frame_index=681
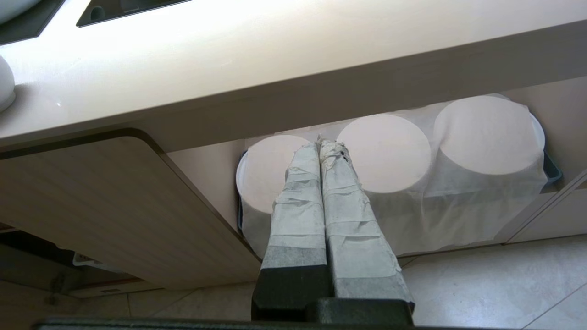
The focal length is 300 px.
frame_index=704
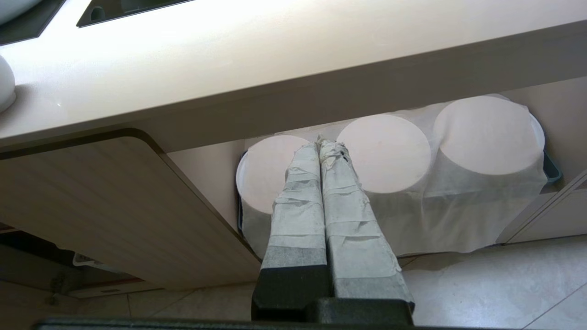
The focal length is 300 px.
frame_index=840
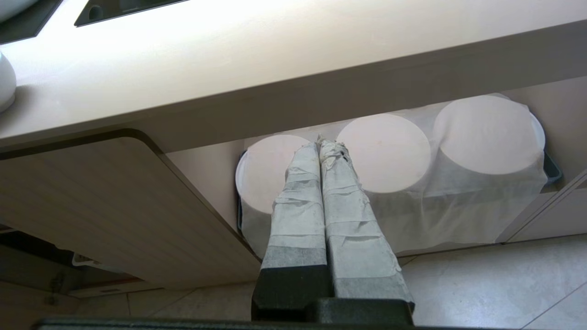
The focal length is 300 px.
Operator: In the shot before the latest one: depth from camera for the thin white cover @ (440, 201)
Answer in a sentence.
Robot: The range from the camera to the thin white cover @ (440, 201) is 0.718 m.
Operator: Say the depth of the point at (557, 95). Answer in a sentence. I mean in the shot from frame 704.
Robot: From where the picture was taken, the point at (557, 95) is about 0.683 m away.
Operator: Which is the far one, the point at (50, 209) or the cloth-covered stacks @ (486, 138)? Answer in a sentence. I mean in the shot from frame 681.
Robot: Of the point at (50, 209) and the cloth-covered stacks @ (486, 138), the more distant from the viewpoint is the cloth-covered stacks @ (486, 138).
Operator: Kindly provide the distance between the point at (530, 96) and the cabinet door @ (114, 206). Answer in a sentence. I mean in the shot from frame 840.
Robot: Taking depth into account, the point at (530, 96) and the cabinet door @ (114, 206) are 1.027 m apart.
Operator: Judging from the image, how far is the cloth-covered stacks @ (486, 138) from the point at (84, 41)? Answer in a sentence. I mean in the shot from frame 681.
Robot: Going straight from the cloth-covered stacks @ (486, 138) to the point at (84, 41) covers 0.902 m.
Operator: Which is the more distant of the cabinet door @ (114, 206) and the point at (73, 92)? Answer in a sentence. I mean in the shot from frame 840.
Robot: Ranking the cabinet door @ (114, 206) and the point at (73, 92) by depth, the farther comes out as the cabinet door @ (114, 206).
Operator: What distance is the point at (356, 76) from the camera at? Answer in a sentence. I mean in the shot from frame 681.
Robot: The camera sees the point at (356, 76) at a depth of 0.358 m.
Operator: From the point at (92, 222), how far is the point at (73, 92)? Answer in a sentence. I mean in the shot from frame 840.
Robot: As the crow flies, the point at (92, 222) to the point at (73, 92) is 0.314 m.
